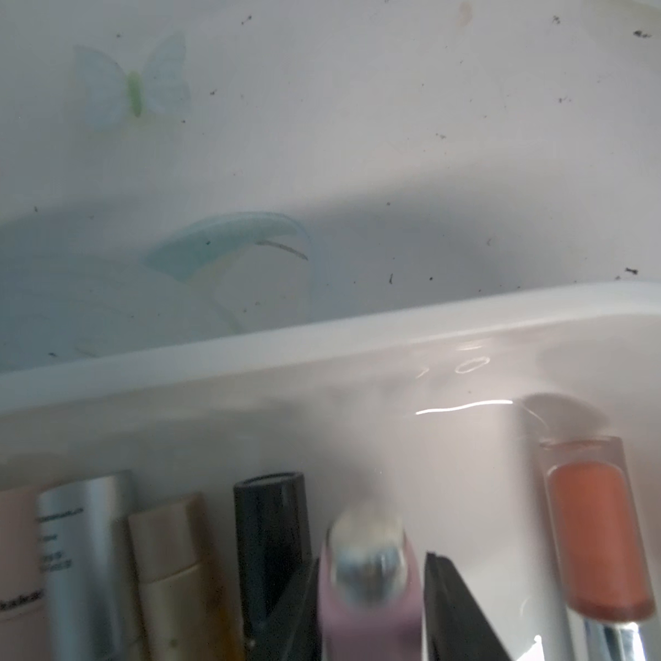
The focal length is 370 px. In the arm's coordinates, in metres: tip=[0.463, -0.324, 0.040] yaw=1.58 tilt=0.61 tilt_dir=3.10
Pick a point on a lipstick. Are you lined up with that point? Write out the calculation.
Lipstick: at (614, 627)
Where the gripper would land, going straight down: (373, 563)
Offset right in the image ≈ 0.067 m
Offset up in the image ≈ -0.019 m
Image right, in the arm's axes = (cos(yaw), sin(yaw)) = (cos(1.58), sin(1.58)) = (-0.009, 1.000)
Image up, in the arm's axes = (-sin(yaw), cos(yaw)) = (-1.000, -0.009)
Move = offset right × image right + offset up × image up = 0.067 × (-0.009, 1.000) + (-0.019) × (-1.000, -0.009) = (0.018, 0.067) m
Target = tip + move = (0.463, -0.324) + (0.018, 0.067) = (0.481, -0.257) m
Distance to move = √(0.018² + 0.067²) = 0.069 m
Lined up (within 0.02 m)? 0.069 ≥ 0.02, so no
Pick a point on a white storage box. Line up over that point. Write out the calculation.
White storage box: at (405, 405)
Where the gripper would land, going straight down: (373, 563)
Offset right in the image ≈ 0.011 m
Offset up in the image ≈ 0.038 m
Image right, in the arm's axes = (cos(yaw), sin(yaw)) = (cos(1.58), sin(1.58)) = (-0.009, 1.000)
Image up, in the arm's axes = (-sin(yaw), cos(yaw)) = (-1.000, -0.009)
Move = offset right × image right + offset up × image up = 0.011 × (-0.009, 1.000) + 0.038 × (-1.000, -0.009) = (-0.038, 0.011) m
Target = tip + move = (0.463, -0.324) + (-0.038, 0.011) = (0.425, -0.313) m
Distance to move = √((-0.038)² + 0.011²) = 0.040 m
Lined up to begin with (within 0.02 m)? 0.040 ≥ 0.02, so no
